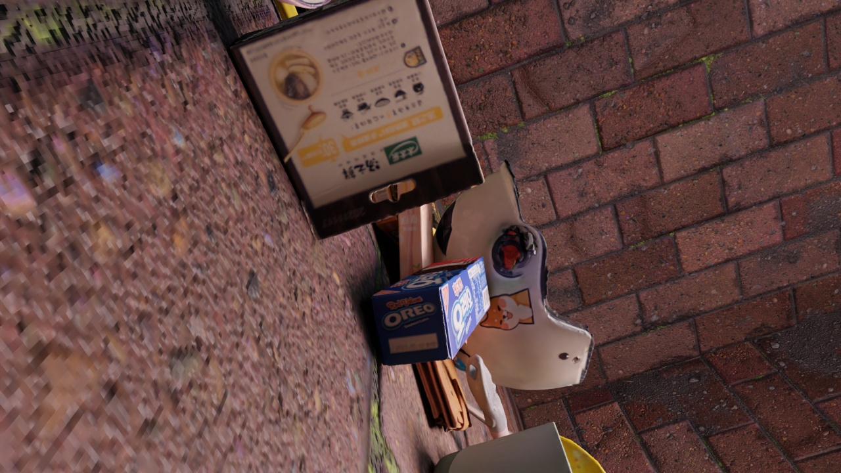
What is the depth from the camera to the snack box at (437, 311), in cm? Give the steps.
Edge pixels: (374, 321), (490, 303)
Real size across the view ≈ 10.2 cm
Apparent size = sqrt((490 - 374)^2 + (321 - 303)^2) = 117 px
Focal length ≈ 600 px
Depth = focal length * real size / apparent size = 600 * 10.2 / 117 = 52.3 cm
